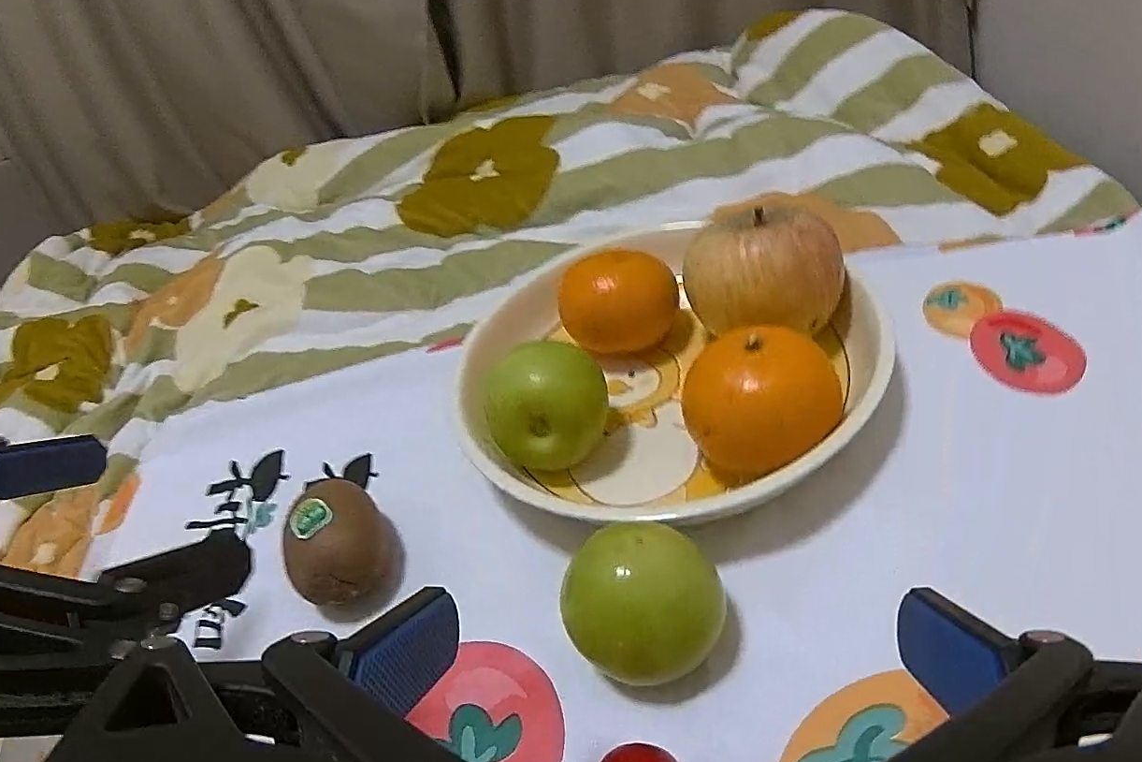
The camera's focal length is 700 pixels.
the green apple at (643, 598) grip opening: 0.053 metres
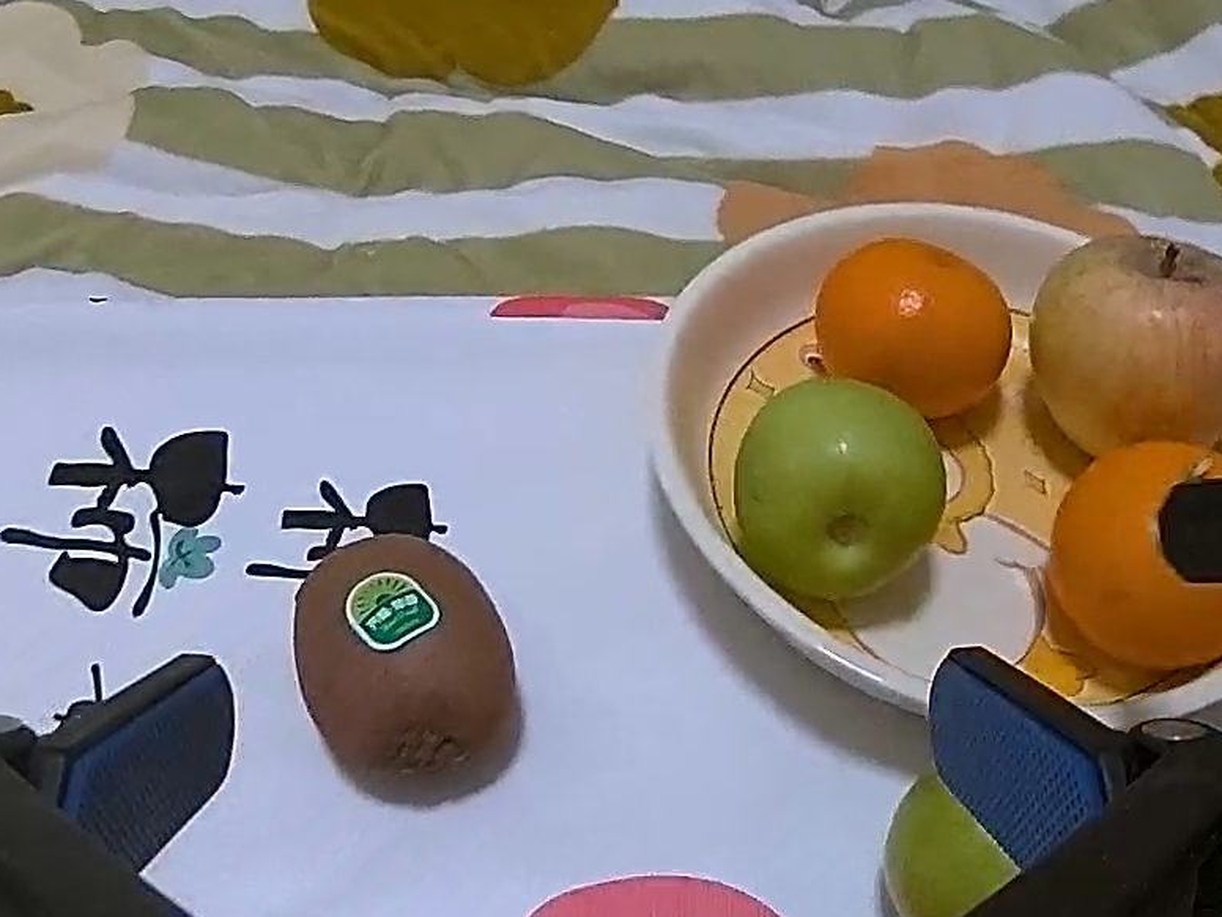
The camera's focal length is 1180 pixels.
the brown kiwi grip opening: 0.048 metres
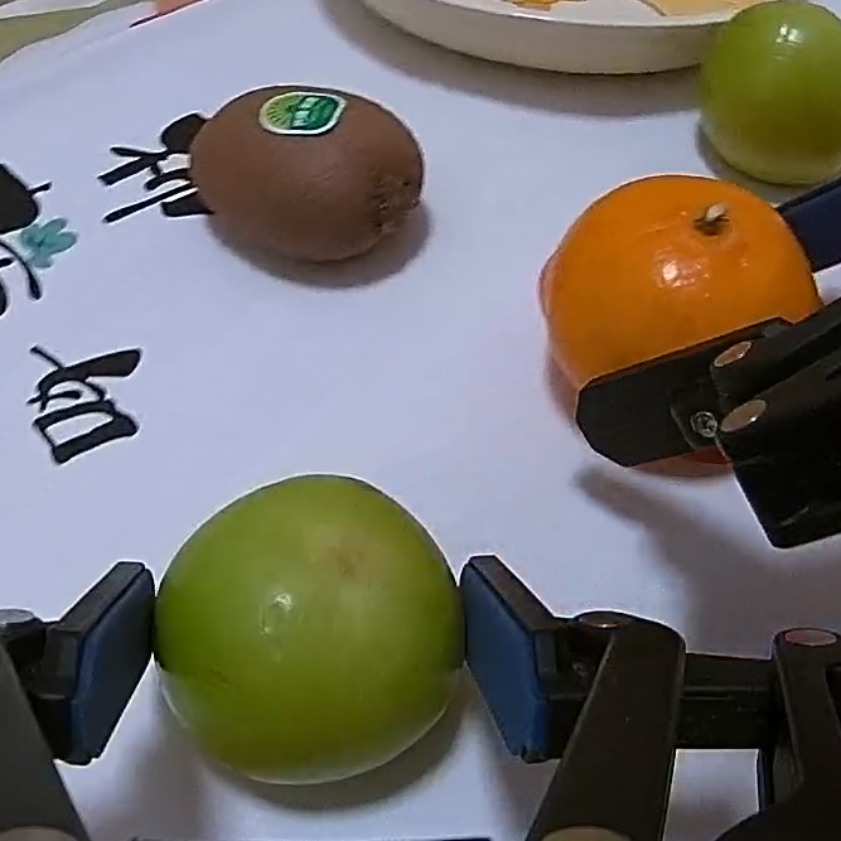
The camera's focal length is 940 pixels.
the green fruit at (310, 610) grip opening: 0.048 metres
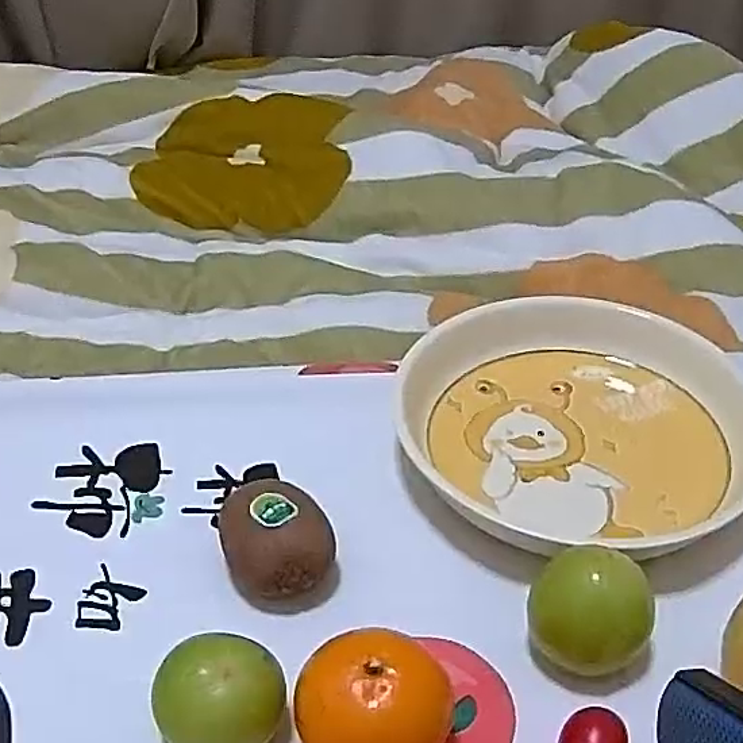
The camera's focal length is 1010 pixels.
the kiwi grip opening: 0.050 metres
